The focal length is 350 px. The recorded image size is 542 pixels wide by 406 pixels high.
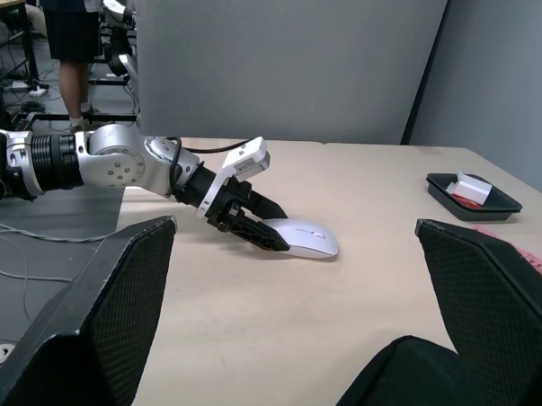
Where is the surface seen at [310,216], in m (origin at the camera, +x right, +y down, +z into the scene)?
(0.056, 0.020, 0.505)

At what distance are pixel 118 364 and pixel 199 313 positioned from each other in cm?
28.2

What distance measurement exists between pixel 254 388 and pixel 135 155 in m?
0.25

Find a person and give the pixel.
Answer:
(68, 37)

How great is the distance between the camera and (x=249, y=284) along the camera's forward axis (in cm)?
37.5

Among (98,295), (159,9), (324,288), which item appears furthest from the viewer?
(159,9)

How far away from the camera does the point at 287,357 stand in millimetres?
309

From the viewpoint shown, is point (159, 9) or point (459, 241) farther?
point (159, 9)

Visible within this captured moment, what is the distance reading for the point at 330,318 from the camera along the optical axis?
0.35 meters

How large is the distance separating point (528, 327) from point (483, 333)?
13 mm

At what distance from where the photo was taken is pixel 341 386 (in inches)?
11.59

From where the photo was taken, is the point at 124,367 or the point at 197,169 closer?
the point at 124,367

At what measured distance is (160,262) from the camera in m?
0.09

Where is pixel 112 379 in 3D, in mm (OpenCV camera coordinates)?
(-29, 32, 64)

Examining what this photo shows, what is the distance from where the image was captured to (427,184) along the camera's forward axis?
66.1 centimetres

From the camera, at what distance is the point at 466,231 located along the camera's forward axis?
3.45 inches

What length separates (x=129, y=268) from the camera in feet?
0.23

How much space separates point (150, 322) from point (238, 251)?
0.34 meters
